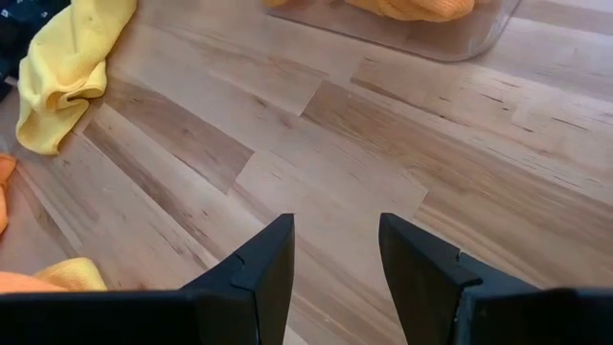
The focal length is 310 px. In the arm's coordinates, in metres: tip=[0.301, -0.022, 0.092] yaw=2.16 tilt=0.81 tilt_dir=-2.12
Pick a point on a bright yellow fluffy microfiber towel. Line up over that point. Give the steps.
Bright yellow fluffy microfiber towel: at (62, 75)
Where the gripper would land: (394, 256)
Offset right in the image ≈ -0.359 m
Offset up in the image ≈ 0.216 m
Image right, in the arm's axes = (cos(yaw), sin(yaw)) = (cos(2.16), sin(2.16)) = (-0.556, 0.831)
Image up, in the arm's axes = (-sin(yaw), cos(yaw)) = (-0.831, -0.556)
Move = offset right × image right + offset up × image up = -0.359 × (-0.556, 0.831) + 0.216 × (-0.831, -0.556) = (0.020, -0.418) m
Target = tip + move = (0.301, -0.022) + (0.020, -0.418) = (0.321, -0.440) m
Distance to move = √(0.020² + (-0.418)²) = 0.418 m
Already lined up (within 0.02 m)? 0.418 ≥ 0.02, so no
